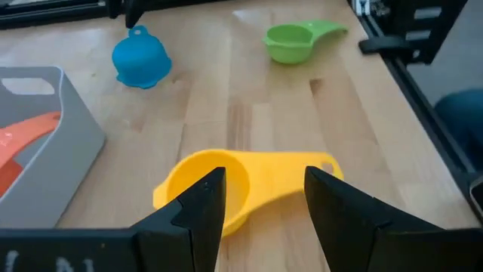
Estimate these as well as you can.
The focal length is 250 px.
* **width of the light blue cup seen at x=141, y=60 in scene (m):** 0.07
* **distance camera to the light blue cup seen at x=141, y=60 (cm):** 29
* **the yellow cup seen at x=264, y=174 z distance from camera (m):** 0.17
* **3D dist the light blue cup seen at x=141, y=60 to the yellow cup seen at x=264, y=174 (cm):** 22
